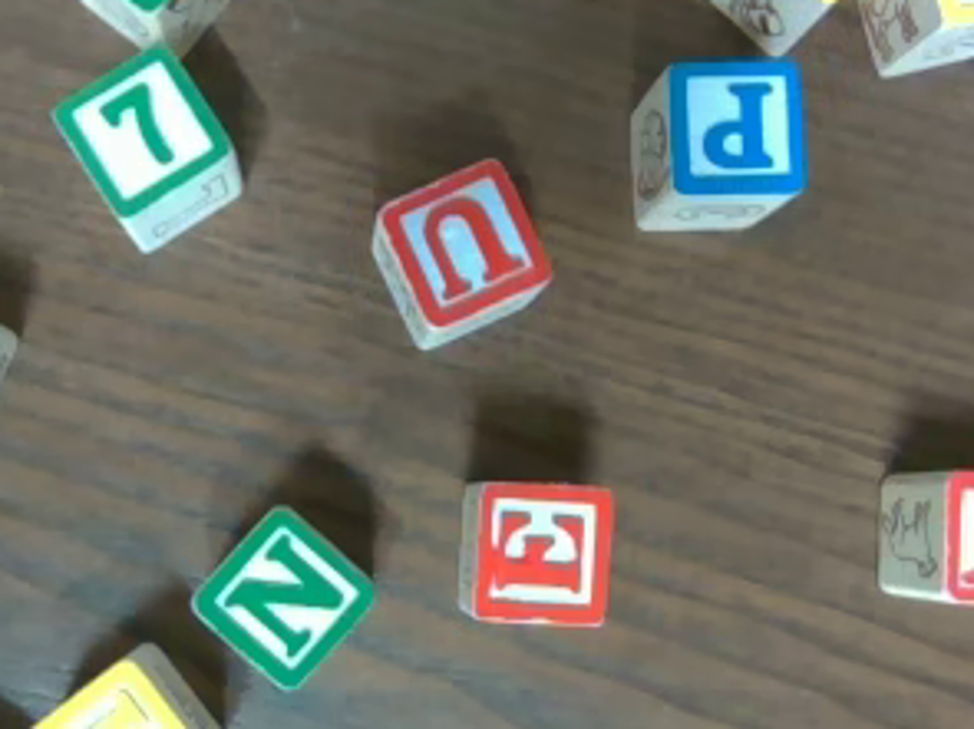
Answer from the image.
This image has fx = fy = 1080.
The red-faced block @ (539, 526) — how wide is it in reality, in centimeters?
3.2 cm

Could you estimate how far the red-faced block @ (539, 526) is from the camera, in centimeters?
23.4 cm

